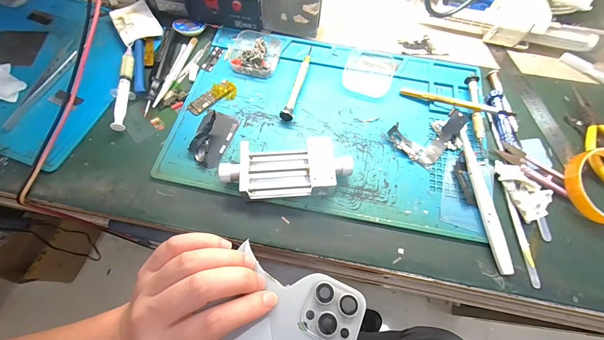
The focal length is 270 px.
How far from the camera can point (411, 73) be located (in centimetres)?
37.2

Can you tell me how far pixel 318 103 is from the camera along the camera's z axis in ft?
1.163

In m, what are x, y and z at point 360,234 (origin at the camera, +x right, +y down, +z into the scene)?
(0.061, 0.067, 0.286)

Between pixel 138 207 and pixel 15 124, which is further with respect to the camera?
pixel 15 124

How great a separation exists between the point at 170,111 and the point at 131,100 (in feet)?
0.174

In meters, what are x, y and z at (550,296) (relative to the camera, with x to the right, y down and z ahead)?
(0.238, 0.121, 0.261)

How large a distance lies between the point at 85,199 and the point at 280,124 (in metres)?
0.229

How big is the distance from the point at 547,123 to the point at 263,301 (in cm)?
40.7

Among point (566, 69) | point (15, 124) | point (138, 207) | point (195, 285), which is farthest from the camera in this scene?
point (566, 69)

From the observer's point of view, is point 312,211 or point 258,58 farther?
point 258,58

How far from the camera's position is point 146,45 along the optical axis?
1.240 feet

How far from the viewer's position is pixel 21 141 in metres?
0.325

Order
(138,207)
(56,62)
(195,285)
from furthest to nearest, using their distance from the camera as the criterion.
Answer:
(56,62), (138,207), (195,285)

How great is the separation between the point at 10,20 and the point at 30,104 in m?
0.174

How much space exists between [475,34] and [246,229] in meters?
0.450

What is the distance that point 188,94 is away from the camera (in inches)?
13.90

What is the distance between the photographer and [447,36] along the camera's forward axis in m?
0.426

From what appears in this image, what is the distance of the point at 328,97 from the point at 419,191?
16.3 centimetres

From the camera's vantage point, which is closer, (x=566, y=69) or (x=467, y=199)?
(x=467, y=199)

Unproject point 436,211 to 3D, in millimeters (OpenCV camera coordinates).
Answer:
(145, 45, 295)

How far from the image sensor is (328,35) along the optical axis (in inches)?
16.23

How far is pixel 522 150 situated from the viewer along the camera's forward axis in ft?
1.090

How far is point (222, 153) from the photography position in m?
0.320
